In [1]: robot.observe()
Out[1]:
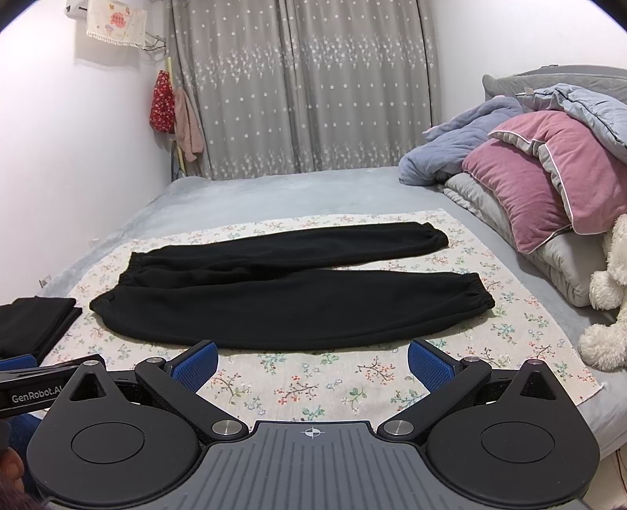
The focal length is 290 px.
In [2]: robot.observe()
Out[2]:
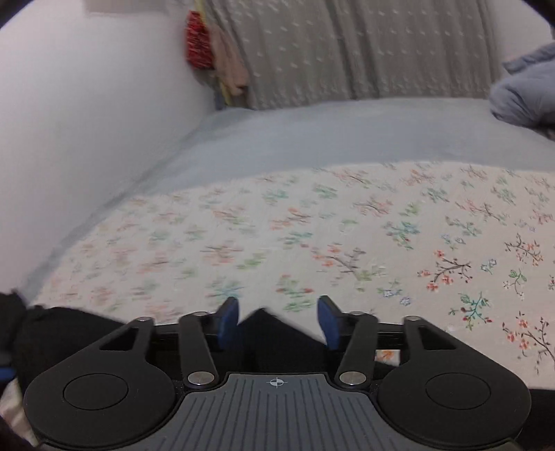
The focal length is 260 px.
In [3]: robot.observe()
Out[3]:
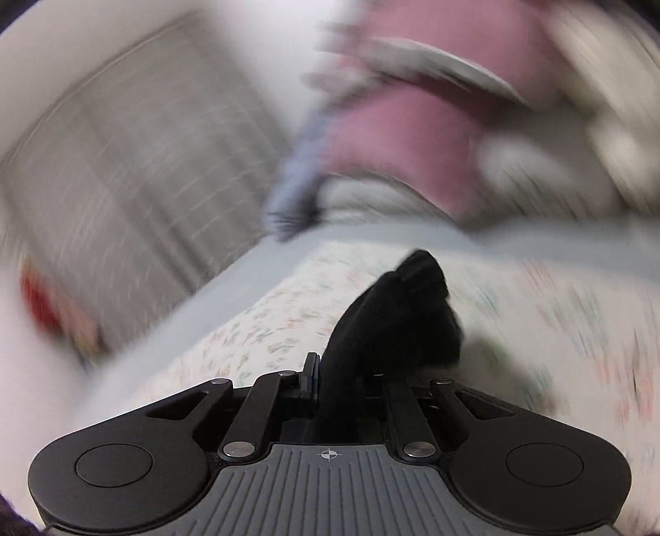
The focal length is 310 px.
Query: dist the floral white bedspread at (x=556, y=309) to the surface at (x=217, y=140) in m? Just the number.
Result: 2.42
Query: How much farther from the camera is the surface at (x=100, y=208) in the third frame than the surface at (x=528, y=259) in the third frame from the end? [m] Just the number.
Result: 1.25
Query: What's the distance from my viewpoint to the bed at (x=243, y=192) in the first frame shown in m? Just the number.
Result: 1.35
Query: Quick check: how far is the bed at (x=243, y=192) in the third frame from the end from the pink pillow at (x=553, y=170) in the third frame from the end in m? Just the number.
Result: 1.27
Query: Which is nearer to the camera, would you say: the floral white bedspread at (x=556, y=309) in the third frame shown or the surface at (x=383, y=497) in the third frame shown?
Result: surface at (x=383, y=497) in the third frame shown
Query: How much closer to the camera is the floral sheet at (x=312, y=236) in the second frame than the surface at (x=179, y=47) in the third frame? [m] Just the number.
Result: 1.45
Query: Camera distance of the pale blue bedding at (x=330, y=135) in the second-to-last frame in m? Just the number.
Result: 0.55
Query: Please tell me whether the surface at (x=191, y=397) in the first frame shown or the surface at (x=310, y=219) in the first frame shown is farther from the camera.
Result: surface at (x=310, y=219) in the first frame shown
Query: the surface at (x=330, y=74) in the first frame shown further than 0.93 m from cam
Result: Yes.
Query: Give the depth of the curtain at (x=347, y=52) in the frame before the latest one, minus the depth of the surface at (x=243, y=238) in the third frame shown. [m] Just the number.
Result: -0.71
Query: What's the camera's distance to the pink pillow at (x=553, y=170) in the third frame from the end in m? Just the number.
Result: 0.40
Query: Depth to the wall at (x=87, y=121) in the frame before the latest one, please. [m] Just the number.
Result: 1.07
